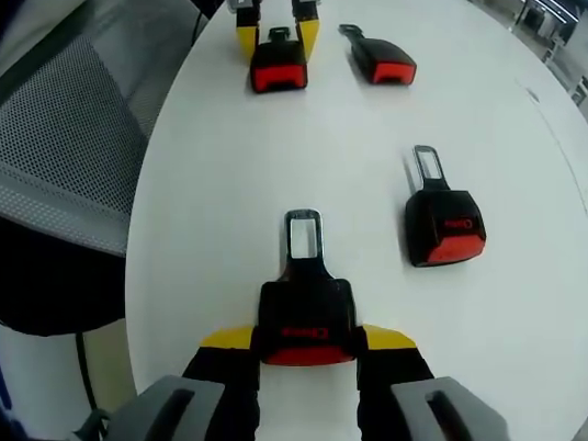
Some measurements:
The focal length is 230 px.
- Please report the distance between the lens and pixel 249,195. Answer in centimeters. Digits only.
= 16.1
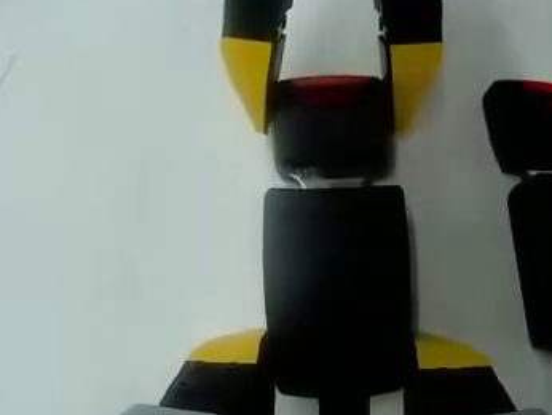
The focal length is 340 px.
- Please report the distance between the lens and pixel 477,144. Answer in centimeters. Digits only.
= 14.2
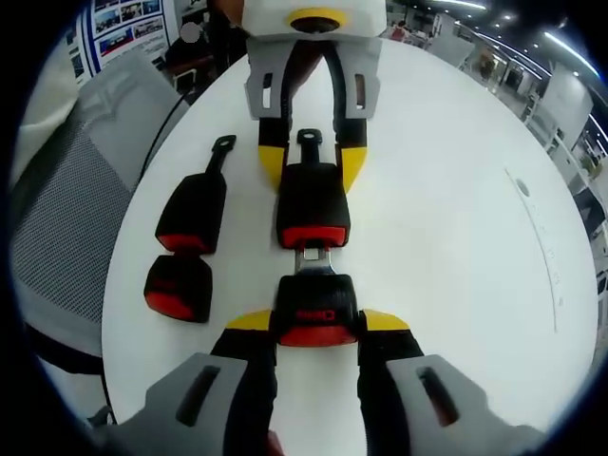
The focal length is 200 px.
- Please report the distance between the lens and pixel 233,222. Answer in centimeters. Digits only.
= 16.9
